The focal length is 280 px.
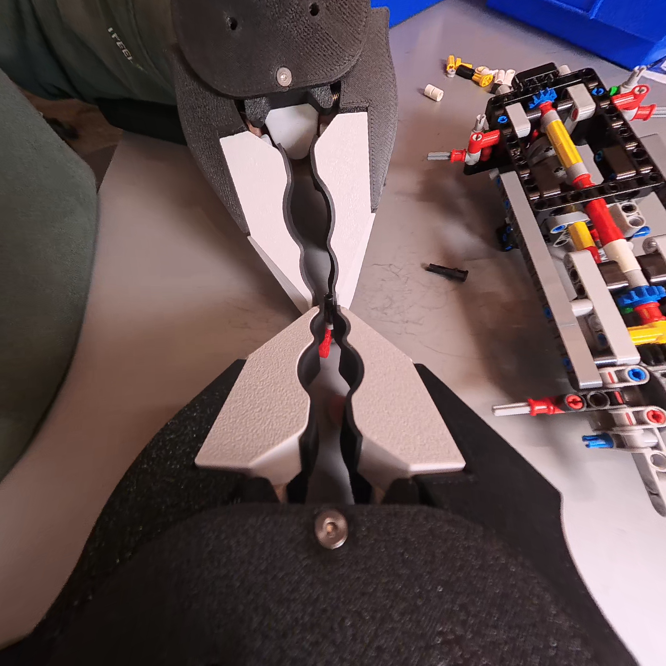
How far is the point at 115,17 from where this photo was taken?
0.629ft

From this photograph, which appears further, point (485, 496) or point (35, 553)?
point (35, 553)

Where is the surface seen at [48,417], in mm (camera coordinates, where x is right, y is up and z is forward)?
(-165, -49, 162)

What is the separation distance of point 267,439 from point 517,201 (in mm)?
166

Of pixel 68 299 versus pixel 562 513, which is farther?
pixel 68 299

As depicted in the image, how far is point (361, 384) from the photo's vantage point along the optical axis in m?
0.086

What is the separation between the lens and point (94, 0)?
189 mm

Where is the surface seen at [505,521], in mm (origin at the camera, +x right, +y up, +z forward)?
(33, -37, 54)

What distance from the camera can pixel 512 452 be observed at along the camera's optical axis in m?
0.067

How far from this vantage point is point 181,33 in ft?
0.335

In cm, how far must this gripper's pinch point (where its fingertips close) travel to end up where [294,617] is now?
12.5

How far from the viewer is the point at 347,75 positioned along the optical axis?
0.114 metres

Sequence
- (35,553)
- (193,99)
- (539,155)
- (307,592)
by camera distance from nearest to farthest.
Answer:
1. (307,592)
2. (193,99)
3. (35,553)
4. (539,155)

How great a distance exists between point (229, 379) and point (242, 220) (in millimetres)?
83

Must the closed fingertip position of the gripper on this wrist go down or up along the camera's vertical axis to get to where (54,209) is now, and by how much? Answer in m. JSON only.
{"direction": "up", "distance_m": 0.068}

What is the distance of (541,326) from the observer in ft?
0.540

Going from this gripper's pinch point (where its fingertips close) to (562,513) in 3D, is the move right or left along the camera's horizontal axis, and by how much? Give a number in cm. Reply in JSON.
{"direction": "right", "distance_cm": 10.5}

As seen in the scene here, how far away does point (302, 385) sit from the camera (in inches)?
3.41

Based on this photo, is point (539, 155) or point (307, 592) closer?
point (307, 592)

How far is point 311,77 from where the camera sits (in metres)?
0.110

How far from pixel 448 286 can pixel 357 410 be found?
13.3 centimetres

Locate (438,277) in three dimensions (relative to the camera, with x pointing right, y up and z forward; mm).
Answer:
(69, 36, 183)

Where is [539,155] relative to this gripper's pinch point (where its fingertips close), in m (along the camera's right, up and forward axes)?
(0.122, 0.091, 0.012)

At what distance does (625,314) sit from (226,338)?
0.679 feet

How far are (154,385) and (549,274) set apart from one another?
21.8 cm

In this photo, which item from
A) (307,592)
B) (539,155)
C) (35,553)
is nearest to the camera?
(307,592)

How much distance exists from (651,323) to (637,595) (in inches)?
4.43
